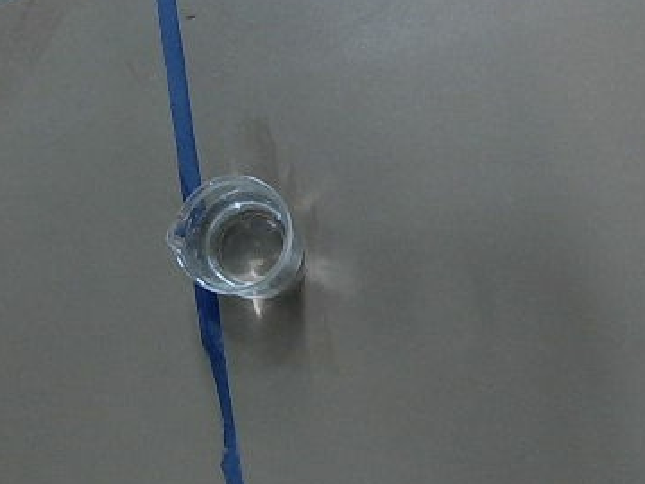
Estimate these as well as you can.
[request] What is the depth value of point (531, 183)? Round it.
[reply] around 39 cm
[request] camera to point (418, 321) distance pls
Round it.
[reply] around 39 cm
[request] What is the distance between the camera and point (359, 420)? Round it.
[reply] around 38 cm
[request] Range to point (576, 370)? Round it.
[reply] around 38 cm
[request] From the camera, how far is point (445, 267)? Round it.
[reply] around 39 cm
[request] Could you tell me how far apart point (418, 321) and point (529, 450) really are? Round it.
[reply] around 7 cm
